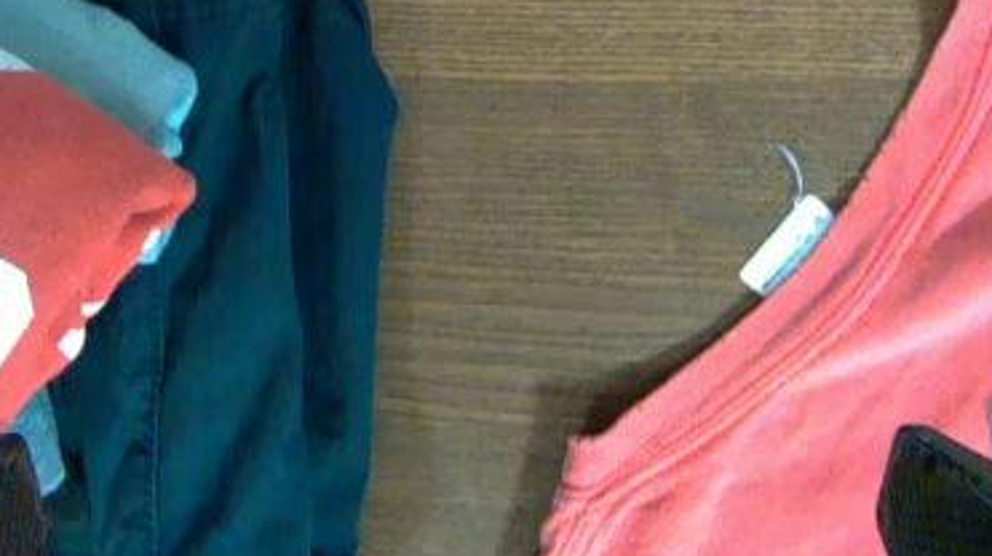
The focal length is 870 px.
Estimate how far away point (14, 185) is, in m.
0.18
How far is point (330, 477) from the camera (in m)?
0.24
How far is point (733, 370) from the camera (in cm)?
25.7
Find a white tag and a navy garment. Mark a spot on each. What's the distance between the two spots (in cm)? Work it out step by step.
White tag: pixel (790, 247), depth ≈ 26.2 cm
Navy garment: pixel (212, 394), depth ≈ 23.2 cm
Difference across the image ≈ 16.9 cm
Depth difference = 26.2 − 23.2 = 3.0 cm
Straight-line distance = √(difference across the image² + depth difference²) = √(16.9² + 3.0²) = 17.2 cm
